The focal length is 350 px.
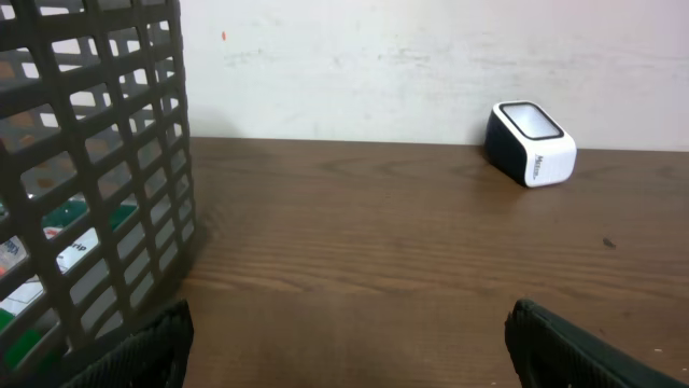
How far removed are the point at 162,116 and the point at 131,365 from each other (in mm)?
228

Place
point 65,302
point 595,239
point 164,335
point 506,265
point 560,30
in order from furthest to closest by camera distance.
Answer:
point 560,30
point 595,239
point 506,265
point 65,302
point 164,335

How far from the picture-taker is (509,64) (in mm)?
543

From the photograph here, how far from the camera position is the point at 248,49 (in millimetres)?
538

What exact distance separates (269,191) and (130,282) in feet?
0.749

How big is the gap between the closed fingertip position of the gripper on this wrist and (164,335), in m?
0.045

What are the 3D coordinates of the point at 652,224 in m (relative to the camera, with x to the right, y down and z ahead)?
(0.370, 0.036, 0.418)

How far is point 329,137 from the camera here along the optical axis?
612 millimetres

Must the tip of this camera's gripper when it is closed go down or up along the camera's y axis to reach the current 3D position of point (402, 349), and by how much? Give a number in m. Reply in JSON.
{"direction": "down", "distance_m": 0.086}

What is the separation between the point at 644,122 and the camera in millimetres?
589

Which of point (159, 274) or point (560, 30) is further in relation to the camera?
point (560, 30)

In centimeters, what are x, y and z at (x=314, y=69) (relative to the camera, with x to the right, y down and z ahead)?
(-5.1, -19.7, 55.2)

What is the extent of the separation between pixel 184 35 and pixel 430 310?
20.53 inches

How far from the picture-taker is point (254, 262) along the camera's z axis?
348 millimetres

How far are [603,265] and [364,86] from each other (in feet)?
1.314

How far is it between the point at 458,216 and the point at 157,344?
38.7cm

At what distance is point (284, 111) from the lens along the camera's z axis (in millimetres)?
589

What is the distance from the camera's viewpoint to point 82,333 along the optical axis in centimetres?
19.4

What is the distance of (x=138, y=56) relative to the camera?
0.219 m

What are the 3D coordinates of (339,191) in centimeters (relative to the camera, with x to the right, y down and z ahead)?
(-1.0, -0.4, 46.8)

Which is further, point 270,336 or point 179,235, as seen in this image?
point 179,235

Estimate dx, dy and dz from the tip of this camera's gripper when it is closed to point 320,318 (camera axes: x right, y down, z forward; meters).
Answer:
(-0.022, 0.070, 0.197)

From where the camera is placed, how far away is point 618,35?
0.519 m

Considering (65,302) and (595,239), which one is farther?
(595,239)

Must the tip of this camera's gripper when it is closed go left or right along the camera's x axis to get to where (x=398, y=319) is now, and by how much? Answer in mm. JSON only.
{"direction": "right", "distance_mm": 44}

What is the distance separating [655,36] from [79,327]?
758mm

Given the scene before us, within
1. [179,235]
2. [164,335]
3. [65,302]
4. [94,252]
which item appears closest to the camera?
[164,335]
